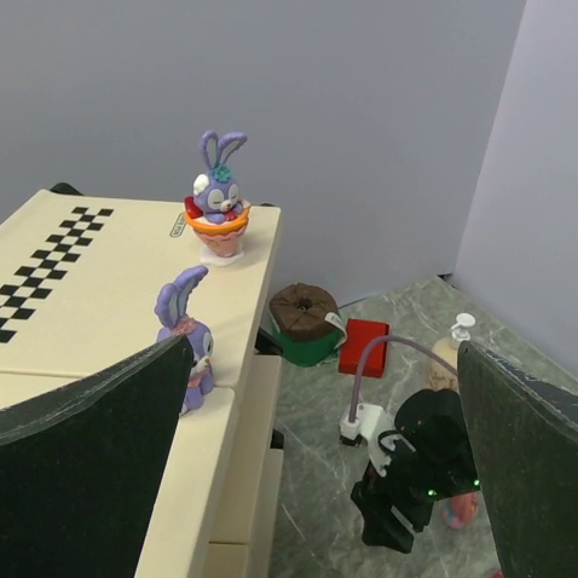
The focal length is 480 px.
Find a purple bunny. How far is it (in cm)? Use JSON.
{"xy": [217, 192], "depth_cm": 35.2}
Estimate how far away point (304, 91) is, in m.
0.697
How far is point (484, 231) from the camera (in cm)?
105.5
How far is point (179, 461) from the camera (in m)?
0.252
